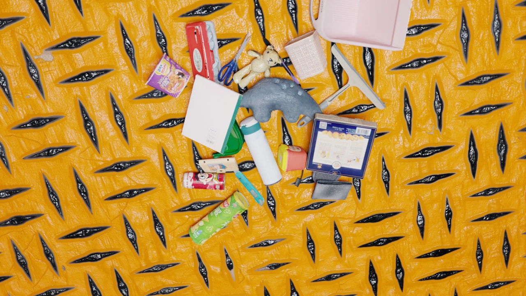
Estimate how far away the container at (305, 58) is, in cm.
110.3
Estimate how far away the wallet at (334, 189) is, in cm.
125.9
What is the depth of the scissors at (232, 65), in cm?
113.5
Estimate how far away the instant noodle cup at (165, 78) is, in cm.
110.8
